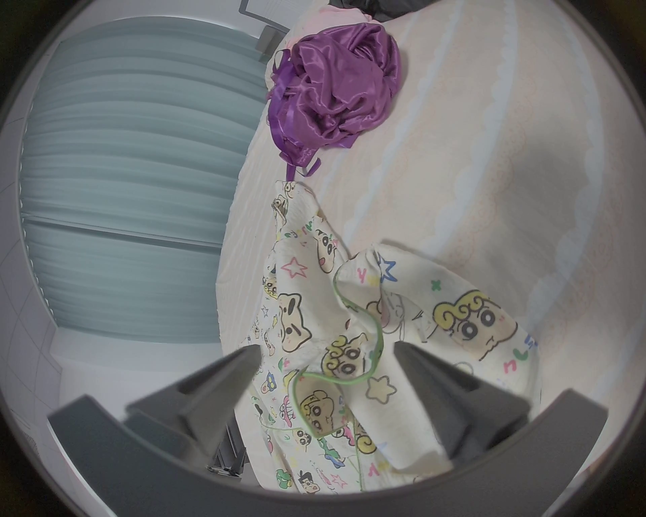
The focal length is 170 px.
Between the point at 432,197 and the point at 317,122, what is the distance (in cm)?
15.5

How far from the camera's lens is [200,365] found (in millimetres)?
1757

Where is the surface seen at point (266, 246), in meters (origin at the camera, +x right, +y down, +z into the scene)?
(-0.117, -0.026, 0.360)

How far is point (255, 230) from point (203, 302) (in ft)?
5.738

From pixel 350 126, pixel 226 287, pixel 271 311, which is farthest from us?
pixel 226 287

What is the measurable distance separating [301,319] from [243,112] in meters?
1.475

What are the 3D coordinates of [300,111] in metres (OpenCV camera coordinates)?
(-0.025, -0.175, 0.168)

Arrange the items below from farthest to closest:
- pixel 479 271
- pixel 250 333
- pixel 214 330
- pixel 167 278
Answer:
pixel 214 330 → pixel 167 278 → pixel 250 333 → pixel 479 271

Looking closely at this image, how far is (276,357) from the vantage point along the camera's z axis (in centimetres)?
27.1

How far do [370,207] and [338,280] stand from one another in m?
0.073

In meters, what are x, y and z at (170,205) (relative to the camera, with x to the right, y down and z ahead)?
(-1.185, -0.421, 1.059)

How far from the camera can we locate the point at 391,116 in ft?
0.457

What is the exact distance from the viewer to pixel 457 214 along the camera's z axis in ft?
0.308

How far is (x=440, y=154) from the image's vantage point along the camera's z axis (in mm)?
102

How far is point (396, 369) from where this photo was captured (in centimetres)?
11.5

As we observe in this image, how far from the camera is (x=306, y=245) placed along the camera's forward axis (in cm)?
19.4

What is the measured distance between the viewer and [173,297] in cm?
145.7

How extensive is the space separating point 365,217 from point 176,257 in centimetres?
176.9

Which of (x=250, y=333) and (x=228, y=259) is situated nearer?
(x=250, y=333)

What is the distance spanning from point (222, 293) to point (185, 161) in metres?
0.993

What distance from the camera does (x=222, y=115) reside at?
90.3cm

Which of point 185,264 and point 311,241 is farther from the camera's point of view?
point 185,264

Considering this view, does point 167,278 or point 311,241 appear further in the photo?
point 167,278
